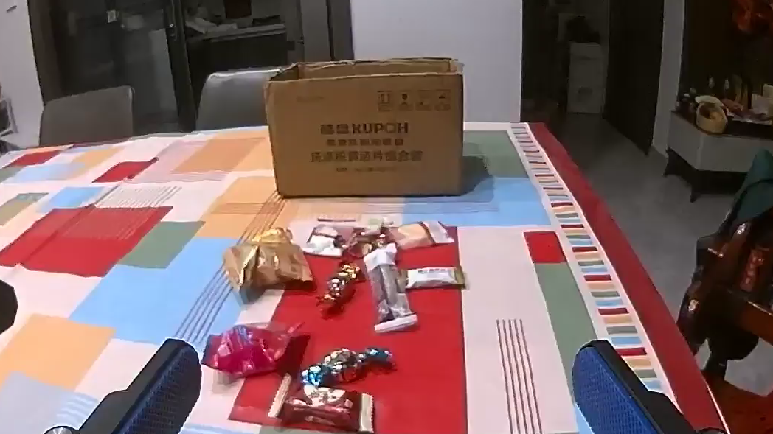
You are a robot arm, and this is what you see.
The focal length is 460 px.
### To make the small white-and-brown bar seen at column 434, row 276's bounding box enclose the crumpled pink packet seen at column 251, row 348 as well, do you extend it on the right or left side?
Left

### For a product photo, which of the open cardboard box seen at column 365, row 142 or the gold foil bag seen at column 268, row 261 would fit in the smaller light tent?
The gold foil bag

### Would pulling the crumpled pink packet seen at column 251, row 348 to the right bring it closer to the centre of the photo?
Yes

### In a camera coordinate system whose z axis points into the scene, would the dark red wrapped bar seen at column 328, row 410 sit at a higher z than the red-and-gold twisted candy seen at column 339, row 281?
No

